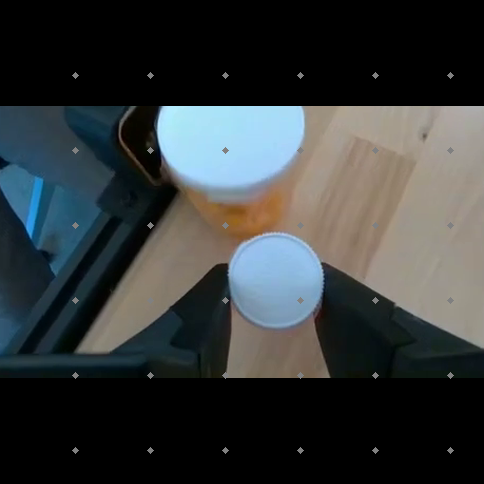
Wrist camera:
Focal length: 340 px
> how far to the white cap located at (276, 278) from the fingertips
17 millimetres
